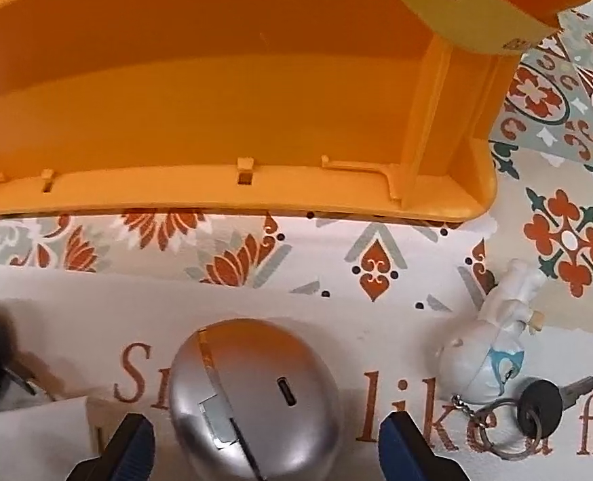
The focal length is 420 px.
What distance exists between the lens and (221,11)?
10.0cm

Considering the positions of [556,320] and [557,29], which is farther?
[556,320]

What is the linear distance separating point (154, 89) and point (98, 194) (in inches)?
2.43

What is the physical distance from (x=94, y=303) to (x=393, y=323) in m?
0.121

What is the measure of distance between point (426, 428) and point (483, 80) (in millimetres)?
117

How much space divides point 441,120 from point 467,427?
4.17 inches

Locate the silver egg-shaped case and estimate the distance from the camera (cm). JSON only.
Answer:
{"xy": [257, 412], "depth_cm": 11.1}

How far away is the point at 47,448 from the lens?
11.2cm

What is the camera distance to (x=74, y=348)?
151 millimetres

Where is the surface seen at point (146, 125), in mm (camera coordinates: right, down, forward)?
(-54, -44, 145)

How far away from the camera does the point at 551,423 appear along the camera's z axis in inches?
4.94

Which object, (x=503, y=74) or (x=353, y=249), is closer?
(x=503, y=74)

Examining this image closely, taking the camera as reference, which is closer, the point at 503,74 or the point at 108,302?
the point at 503,74

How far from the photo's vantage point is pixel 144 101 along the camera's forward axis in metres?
0.134

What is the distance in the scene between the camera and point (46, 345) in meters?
0.152

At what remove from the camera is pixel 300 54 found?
0.375ft

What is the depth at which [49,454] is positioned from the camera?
0.111m

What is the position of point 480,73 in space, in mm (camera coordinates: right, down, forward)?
(54, -51, 109)
